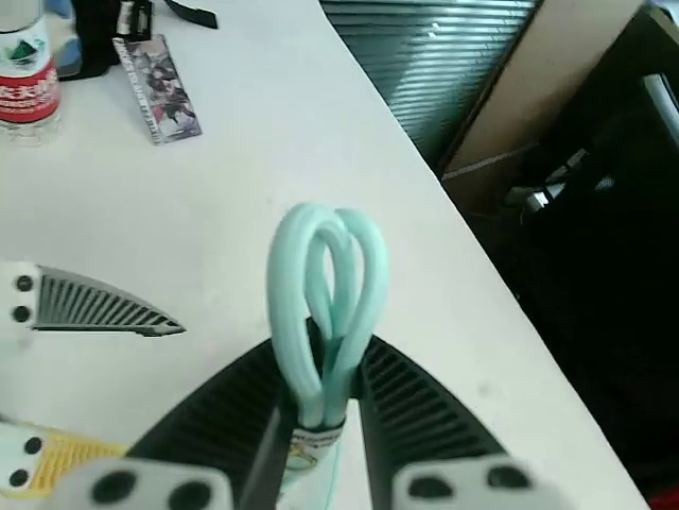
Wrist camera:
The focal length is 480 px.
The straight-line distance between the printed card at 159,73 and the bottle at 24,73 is 12.4 cm.
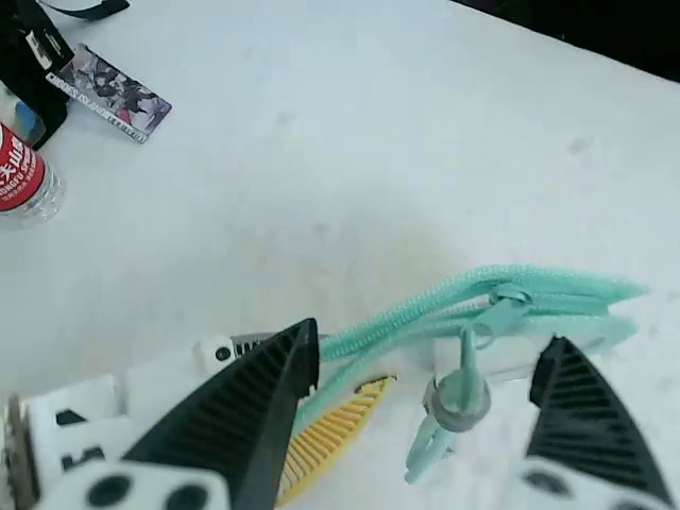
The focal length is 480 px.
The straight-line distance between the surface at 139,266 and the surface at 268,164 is 13.7 cm.
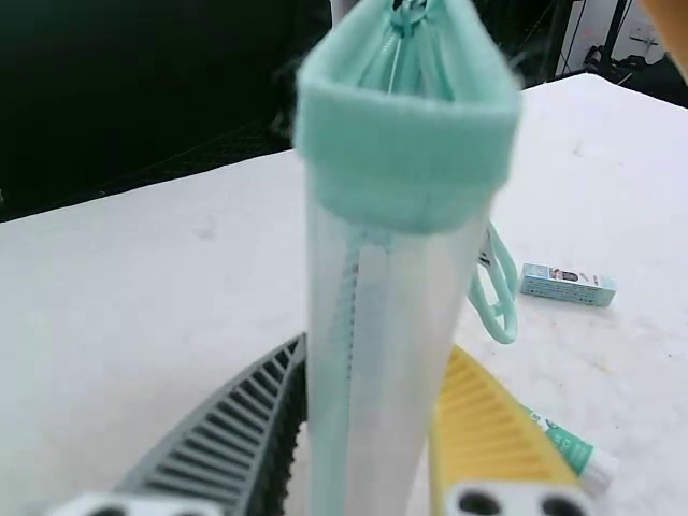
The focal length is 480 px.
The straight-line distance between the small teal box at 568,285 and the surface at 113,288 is 30.4 cm.
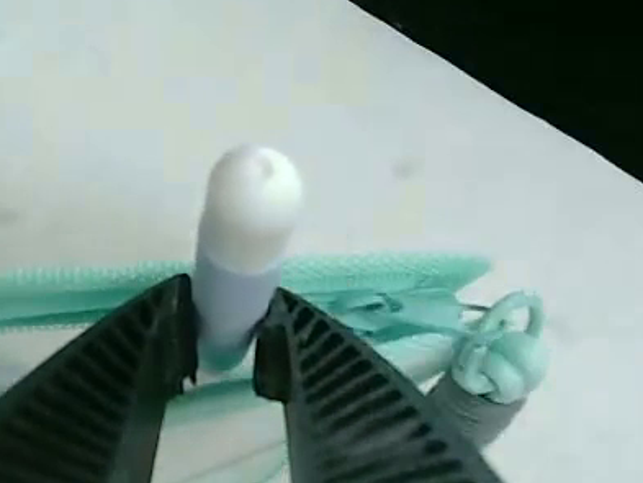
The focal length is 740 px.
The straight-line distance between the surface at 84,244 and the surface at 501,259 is 21.7 cm.
